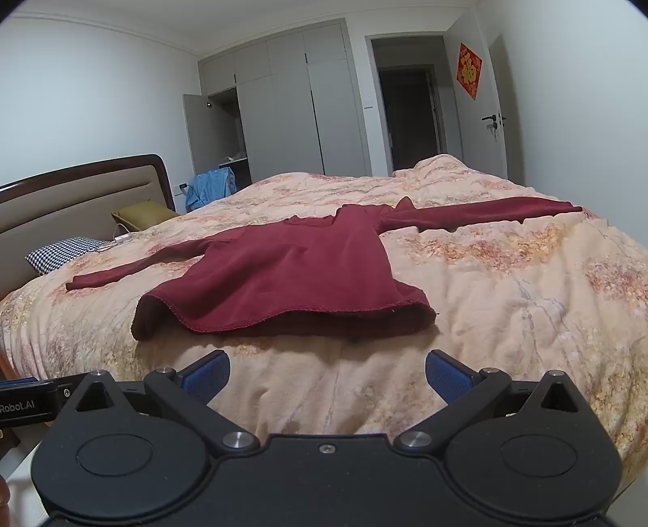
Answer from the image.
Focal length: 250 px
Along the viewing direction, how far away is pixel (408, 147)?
Pixel (408, 147) sits about 343.4 cm away.
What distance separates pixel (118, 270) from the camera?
That's 37.3 cm.
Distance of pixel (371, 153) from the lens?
264.4 cm, roughly.
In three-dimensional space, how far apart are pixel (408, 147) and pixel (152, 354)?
Around 414.2 cm.
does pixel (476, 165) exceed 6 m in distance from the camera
No.
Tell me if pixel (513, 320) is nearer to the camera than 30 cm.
Yes.
